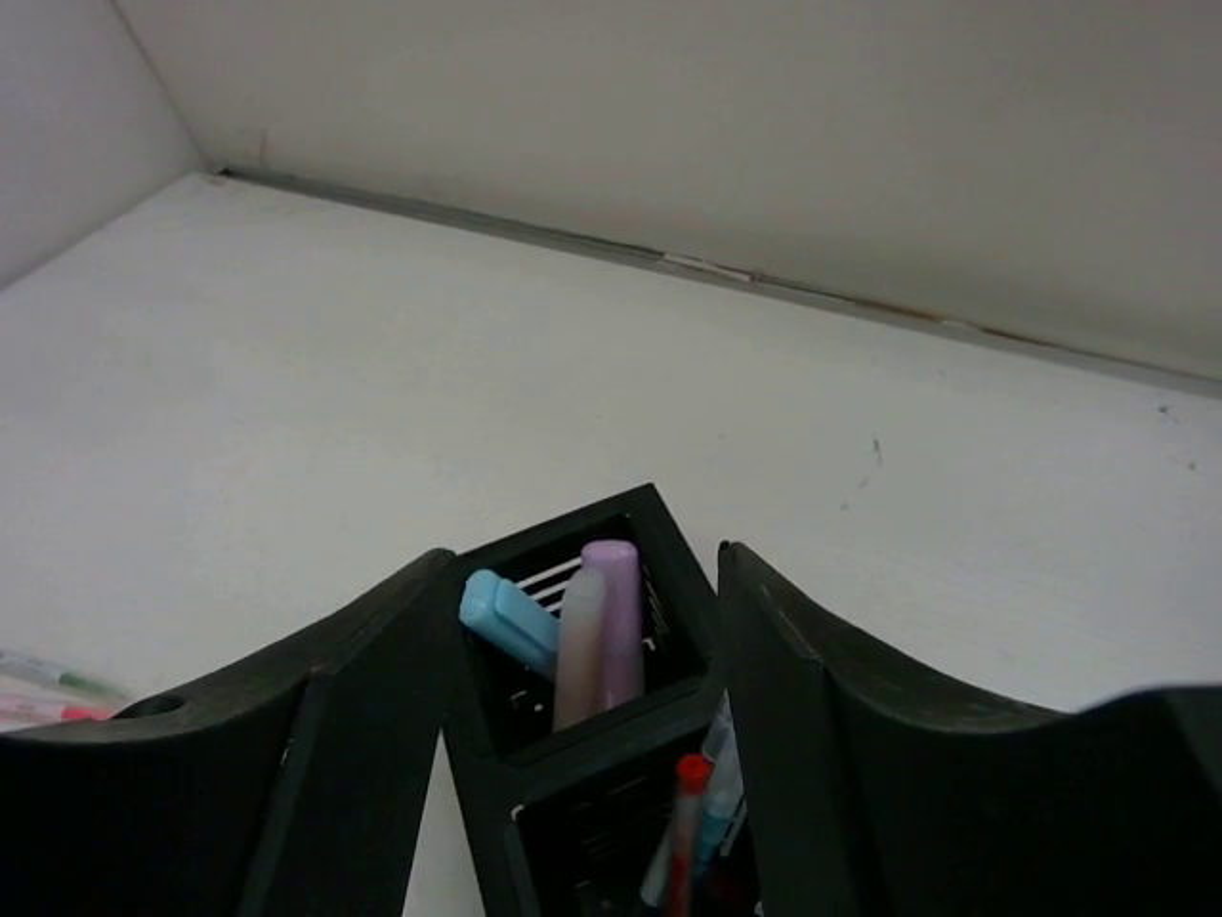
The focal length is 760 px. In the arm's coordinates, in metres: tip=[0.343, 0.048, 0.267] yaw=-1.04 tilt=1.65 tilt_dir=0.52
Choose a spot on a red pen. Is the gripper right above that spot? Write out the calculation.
Red pen: at (694, 768)
Going straight down, the gripper lands at: (666, 902)
Offset right in the picture ≈ 0.017 m
Offset up in the picture ≈ 0.007 m
Picture right, in the arm's axes = (cos(yaw), sin(yaw)) = (cos(-1.04), sin(-1.04)) = (0.506, -0.862)
Picture up, in the arm's axes = (-sin(yaw), cos(yaw)) = (0.862, 0.506)
Move = offset right × picture right + offset up × picture up = 0.017 × (0.506, -0.862) + 0.007 × (0.862, 0.506) = (0.015, -0.011) m
Target = tip + move = (0.343, 0.048) + (0.015, -0.011) = (0.358, 0.037) m
Length of the move = √(0.015² + (-0.011)²) = 0.019 m
Lined up (within 0.02 m)? 0.019 < 0.02, so yes
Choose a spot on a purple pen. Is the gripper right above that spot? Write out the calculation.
Purple pen: at (617, 558)
Going straight down, the gripper lands at: (666, 902)
Offset right in the picture ≈ -0.007 m
Offset up in the picture ≈ 0.087 m
Picture right, in the arm's axes = (cos(yaw), sin(yaw)) = (cos(-1.04), sin(-1.04)) = (0.506, -0.862)
Picture up, in the arm's axes = (-sin(yaw), cos(yaw)) = (0.862, 0.506)
Move = offset right × picture right + offset up × picture up = -0.007 × (0.506, -0.862) + 0.087 × (0.862, 0.506) = (0.071, 0.050) m
Target = tip + move = (0.343, 0.048) + (0.071, 0.050) = (0.414, 0.098) m
Length of the move = √(0.071² + 0.050²) = 0.087 m
Lined up (within 0.02 m)? 0.087 ≥ 0.02, so no
